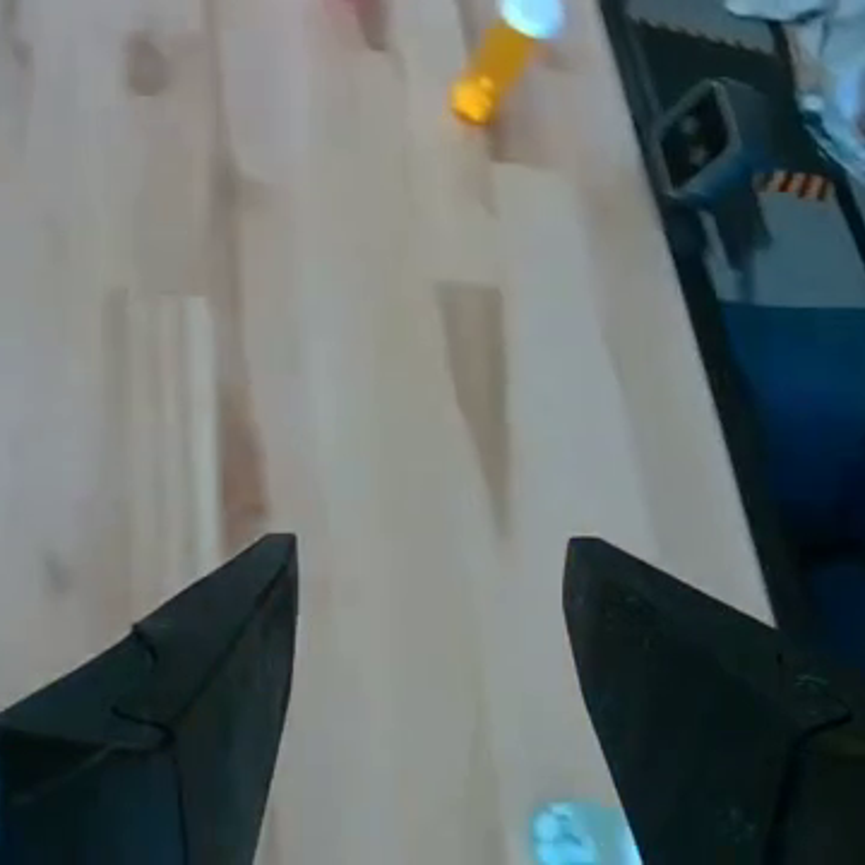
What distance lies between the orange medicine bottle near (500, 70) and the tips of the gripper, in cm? The orange medicine bottle near (500, 70) is 30.9 cm away.
